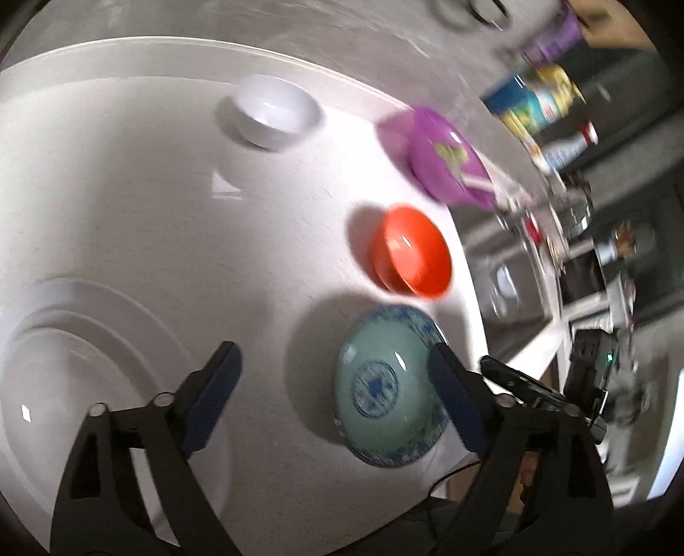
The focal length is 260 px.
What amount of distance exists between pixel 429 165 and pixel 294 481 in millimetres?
404

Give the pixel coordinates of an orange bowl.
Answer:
(415, 252)

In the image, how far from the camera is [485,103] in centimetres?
38.1

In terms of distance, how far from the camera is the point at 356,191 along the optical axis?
311 mm

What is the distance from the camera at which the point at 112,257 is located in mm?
148

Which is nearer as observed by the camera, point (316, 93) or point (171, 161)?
point (171, 161)

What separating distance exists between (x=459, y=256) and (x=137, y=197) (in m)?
0.44

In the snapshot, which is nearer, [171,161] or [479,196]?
[171,161]

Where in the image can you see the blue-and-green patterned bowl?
(385,385)

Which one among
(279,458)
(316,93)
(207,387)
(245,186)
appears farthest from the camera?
(316,93)

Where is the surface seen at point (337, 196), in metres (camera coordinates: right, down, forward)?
(0.003, -0.089, 0.291)

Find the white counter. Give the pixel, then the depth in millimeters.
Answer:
(150, 205), 176 millimeters

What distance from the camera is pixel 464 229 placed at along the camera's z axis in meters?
0.79

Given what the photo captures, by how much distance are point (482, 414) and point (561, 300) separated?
4.640ft

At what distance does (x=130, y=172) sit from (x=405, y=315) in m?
0.29

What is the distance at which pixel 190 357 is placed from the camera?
16.2 centimetres

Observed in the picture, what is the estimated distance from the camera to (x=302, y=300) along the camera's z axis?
0.23 metres

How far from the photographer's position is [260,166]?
24.8 cm

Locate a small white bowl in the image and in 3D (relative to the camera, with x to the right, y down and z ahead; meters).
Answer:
[274, 111], at (-0.079, -0.210, 0.285)

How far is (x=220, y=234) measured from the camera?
8.06 inches

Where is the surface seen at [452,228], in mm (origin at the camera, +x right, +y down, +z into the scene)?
(201, -81, 418)
